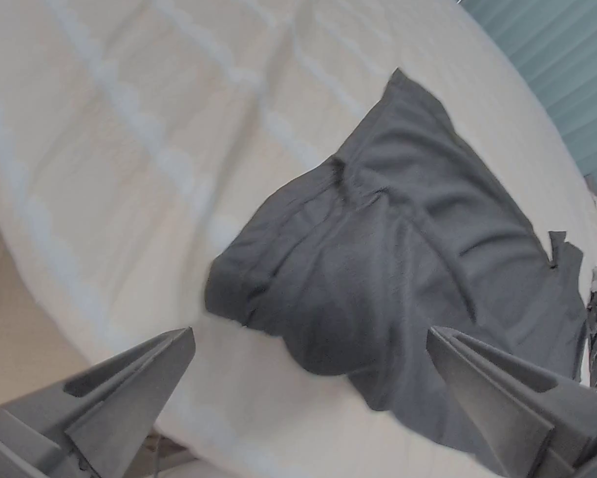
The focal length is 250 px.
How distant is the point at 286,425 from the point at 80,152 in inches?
7.16

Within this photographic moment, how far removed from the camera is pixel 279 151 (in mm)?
156

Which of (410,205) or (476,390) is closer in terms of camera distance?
(476,390)

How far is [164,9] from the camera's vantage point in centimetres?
14.2

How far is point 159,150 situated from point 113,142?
2.7 cm

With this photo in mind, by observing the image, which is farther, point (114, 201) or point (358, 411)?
point (358, 411)

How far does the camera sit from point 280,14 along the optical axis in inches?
7.51

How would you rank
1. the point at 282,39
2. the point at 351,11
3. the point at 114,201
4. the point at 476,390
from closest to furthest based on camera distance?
the point at 476,390 < the point at 114,201 < the point at 282,39 < the point at 351,11

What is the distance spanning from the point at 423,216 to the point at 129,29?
26.1cm

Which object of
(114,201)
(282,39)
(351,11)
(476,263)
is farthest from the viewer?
(351,11)

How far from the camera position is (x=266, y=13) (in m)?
0.184

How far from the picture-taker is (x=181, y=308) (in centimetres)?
11.5

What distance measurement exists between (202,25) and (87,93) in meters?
0.107

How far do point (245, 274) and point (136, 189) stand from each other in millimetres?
72

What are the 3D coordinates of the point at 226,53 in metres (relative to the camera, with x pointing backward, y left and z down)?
(-0.156, 0.055, -0.137)

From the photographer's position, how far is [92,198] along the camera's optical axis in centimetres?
10.6

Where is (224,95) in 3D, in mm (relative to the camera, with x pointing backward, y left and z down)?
(-147, 50, -94)

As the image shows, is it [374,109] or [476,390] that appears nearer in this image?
[476,390]

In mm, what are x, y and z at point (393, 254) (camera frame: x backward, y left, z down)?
(-145, -56, 10)

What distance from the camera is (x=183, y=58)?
0.462 feet

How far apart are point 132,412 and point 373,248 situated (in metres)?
0.128

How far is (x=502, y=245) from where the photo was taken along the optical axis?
0.738 feet

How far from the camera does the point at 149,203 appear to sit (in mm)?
117
